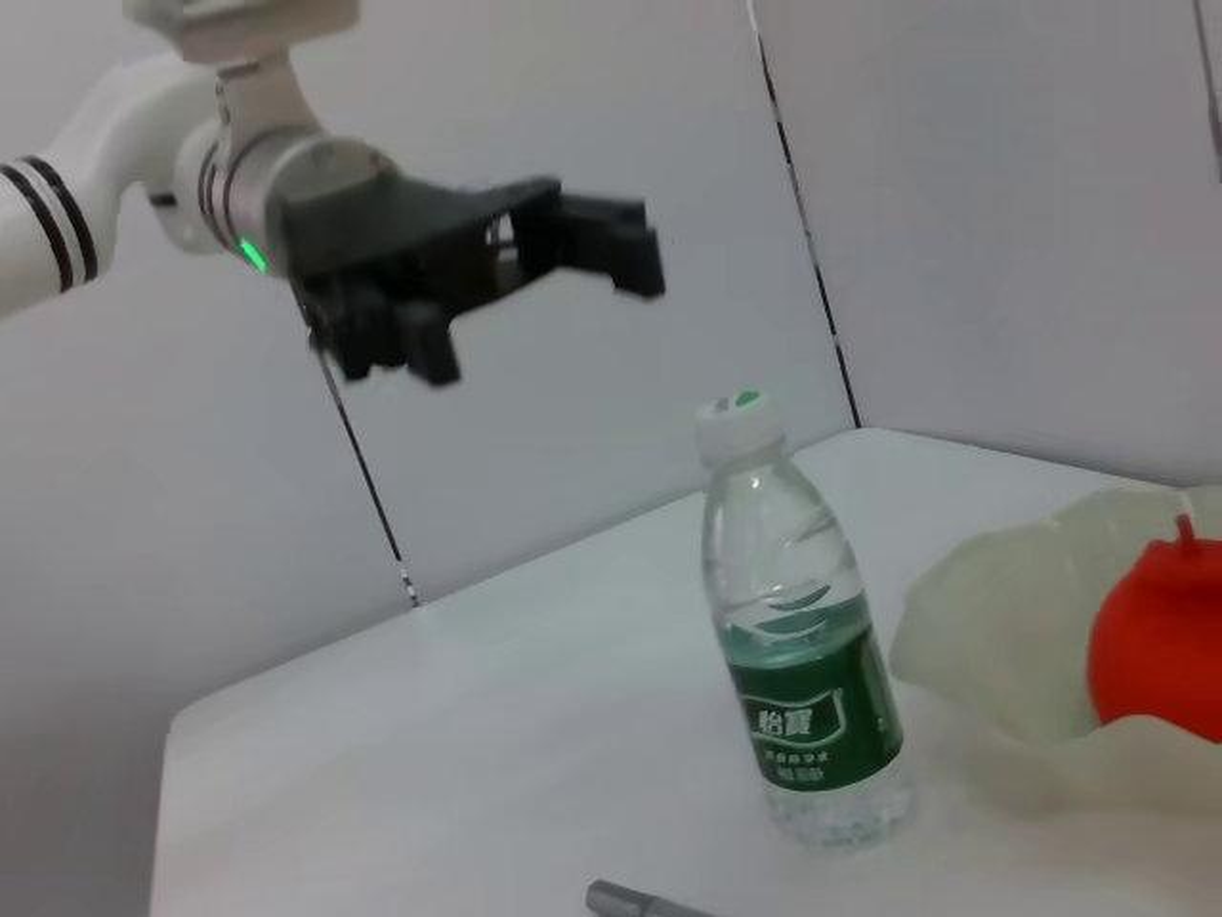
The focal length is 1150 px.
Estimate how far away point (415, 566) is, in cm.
89.8
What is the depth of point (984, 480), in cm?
78.3
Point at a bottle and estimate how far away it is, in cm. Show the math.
Pixel: (795, 644)
Edge pixels: (724, 399), (862, 844)
Apparent size = sqrt((862 - 724)^2 + (844 - 399)^2) = 466 px
Actual size: about 18.1 cm
Distance = focal length * actual size / apparent size = 1150 * 18.1 / 466 = 44.7 cm
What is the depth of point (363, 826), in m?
0.587
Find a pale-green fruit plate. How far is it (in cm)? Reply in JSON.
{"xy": [1003, 619], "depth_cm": 52.2}
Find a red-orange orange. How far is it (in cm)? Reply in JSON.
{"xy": [1161, 637], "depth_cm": 43.4}
